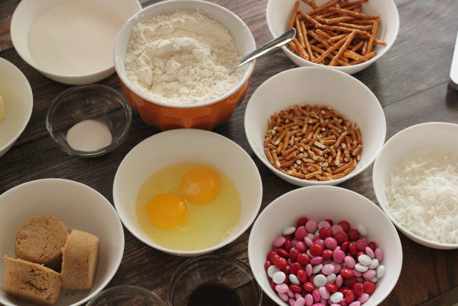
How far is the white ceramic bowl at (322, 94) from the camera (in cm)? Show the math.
Edge pixels: (243, 124), (386, 124)
True size ≈ 16.0 cm
Size in pixels = 386 − 243 = 143 px
Focal length ≈ 800 px
Depth = focal length × true size ÷ size in pixels = 800 × 16.0 ÷ 143 = 89.5 cm
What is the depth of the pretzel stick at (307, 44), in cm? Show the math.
Edge pixels: (301, 21), (312, 61)
True size ≈ 4.9 cm
Size in pixels = √((312 − 301)² + (61 − 21)²) = 41 px
Depth = focal length × true size ÷ size in pixels = 800 × 4.9 ÷ 41 = 95.6 cm
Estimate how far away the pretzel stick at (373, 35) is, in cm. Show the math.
Edge pixels: (378, 16), (368, 54)
True size ≈ 4.6 cm
Size in pixels = √((378 − 368)² + (54 − 16)²) = 39 px
Depth = focal length × true size ÷ size in pixels = 800 × 4.6 ÷ 39 = 94.4 cm
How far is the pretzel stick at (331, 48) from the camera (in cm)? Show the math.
Edge pixels: (315, 62), (350, 34)
True size ≈ 5.3 cm
Size in pixels = √((350 − 315)² + (62 − 34)²) = 45 px
Depth = focal length × true size ÷ size in pixels = 800 × 5.3 ÷ 45 = 94.2 cm
